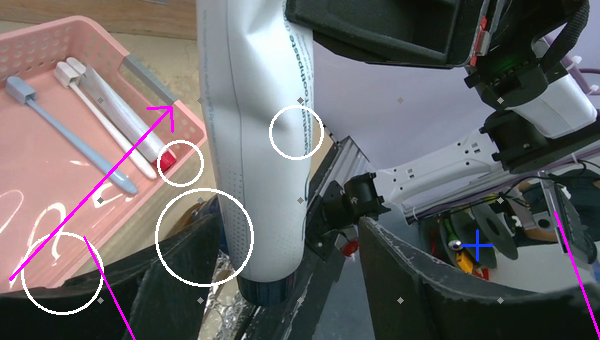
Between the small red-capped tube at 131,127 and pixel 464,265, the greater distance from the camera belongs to pixel 464,265.
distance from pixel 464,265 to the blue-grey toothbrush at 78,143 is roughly 0.92 m
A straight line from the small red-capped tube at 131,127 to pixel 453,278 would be 0.44 m long.
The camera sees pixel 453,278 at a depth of 0.07 m.
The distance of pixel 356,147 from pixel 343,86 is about 0.18 m.
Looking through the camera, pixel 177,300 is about 0.09 m away.
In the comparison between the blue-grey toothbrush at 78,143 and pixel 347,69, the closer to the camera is the blue-grey toothbrush at 78,143.
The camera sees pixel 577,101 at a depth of 0.33 m.
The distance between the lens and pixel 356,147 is 0.88 m.
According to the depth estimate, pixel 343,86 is 0.78 m from the camera.
